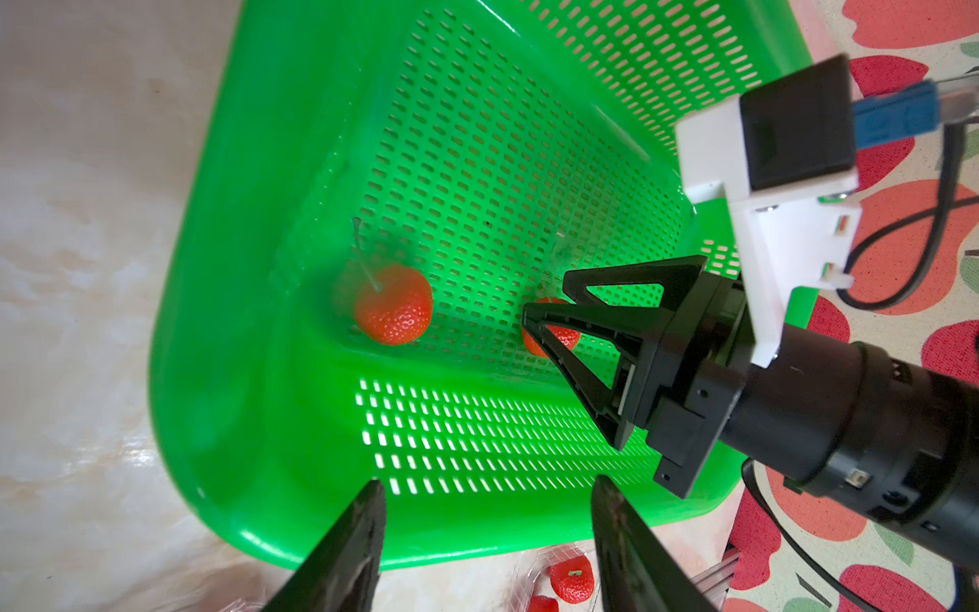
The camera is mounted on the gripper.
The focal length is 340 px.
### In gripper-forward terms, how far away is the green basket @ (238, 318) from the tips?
14 mm.

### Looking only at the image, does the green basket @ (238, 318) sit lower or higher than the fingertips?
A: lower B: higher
B: higher

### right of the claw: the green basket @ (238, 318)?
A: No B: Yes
A: No

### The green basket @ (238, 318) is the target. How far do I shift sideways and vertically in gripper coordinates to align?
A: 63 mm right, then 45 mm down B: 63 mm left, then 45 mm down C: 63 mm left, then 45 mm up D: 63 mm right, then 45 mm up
C: 63 mm left, then 45 mm up

